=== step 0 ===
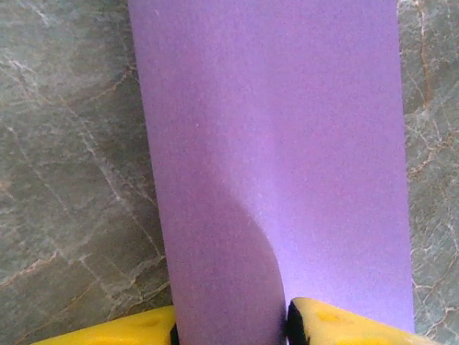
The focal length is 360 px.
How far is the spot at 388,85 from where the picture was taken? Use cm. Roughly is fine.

11

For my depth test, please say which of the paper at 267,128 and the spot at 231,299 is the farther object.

paper at 267,128

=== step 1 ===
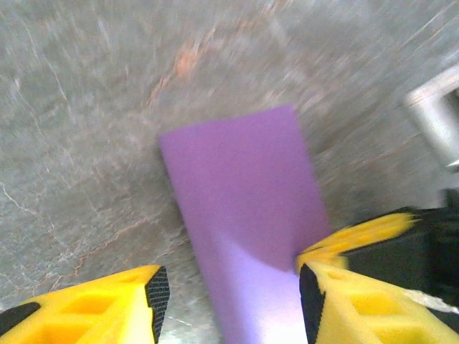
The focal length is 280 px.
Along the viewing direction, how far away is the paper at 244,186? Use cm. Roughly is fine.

16

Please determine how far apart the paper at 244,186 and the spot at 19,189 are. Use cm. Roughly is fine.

11

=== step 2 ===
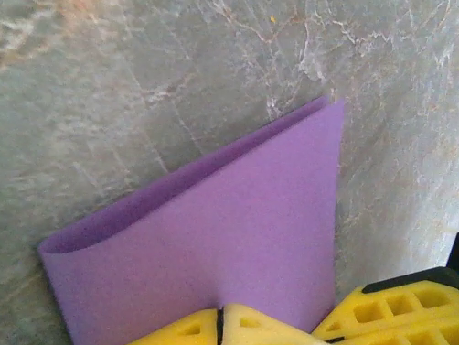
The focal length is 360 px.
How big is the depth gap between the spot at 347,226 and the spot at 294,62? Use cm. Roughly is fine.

5

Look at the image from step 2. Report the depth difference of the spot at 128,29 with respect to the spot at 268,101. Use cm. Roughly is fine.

-3

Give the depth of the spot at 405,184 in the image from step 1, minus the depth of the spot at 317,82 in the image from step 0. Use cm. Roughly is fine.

10

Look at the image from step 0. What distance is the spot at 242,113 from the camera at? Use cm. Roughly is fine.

8

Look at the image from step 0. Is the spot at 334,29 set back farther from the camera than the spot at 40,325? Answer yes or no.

Yes

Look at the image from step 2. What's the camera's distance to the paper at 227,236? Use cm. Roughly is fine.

9

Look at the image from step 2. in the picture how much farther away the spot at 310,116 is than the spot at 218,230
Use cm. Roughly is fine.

2

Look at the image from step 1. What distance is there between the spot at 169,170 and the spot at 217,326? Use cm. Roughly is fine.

9

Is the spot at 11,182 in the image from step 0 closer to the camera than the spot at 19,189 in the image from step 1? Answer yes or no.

Yes

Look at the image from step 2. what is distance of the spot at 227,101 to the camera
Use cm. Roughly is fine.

8

